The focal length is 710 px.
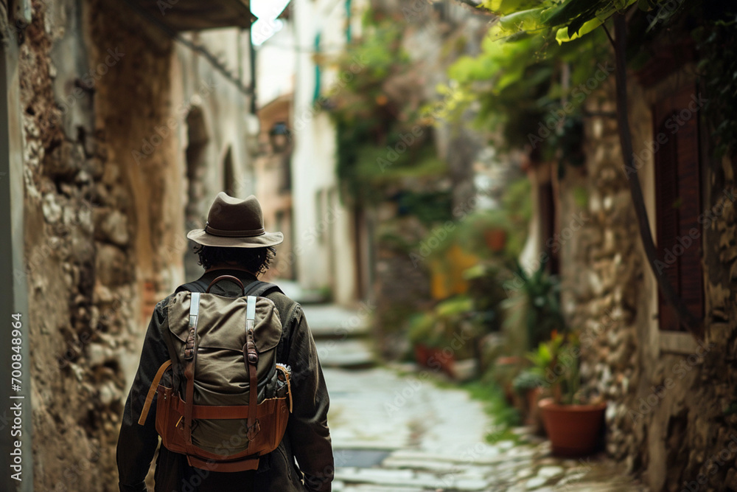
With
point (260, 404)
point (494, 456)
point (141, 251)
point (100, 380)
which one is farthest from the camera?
point (494, 456)

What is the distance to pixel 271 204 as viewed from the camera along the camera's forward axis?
1032 inches

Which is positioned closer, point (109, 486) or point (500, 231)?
point (109, 486)

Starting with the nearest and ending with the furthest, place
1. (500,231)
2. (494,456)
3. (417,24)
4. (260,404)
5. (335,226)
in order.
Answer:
(260,404) < (494,456) < (500,231) < (417,24) < (335,226)

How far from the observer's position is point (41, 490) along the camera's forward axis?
10.5ft

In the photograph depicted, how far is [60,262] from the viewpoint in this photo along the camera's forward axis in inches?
147

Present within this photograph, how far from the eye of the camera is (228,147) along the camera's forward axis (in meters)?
8.08

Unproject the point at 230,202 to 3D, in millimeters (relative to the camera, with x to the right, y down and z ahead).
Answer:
(-489, -154, 2494)

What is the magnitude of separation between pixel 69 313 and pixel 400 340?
924cm

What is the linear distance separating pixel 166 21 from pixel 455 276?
7806 mm

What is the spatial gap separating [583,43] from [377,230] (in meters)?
9.00

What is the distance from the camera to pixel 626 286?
529 cm

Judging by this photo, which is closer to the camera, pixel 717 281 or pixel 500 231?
pixel 717 281

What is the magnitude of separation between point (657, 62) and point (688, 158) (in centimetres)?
67

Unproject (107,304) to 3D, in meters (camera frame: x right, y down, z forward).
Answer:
(-1.64, 0.36, 4.42)

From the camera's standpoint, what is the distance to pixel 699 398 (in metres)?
3.89

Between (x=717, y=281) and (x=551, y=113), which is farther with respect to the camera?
(x=551, y=113)

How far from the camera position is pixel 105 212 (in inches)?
176

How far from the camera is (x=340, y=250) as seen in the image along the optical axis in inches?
688

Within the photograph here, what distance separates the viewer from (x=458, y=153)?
527 inches

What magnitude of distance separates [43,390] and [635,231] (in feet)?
13.2

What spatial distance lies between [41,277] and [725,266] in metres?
3.44

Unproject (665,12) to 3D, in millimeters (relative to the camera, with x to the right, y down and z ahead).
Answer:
(1542, -1215, 3668)
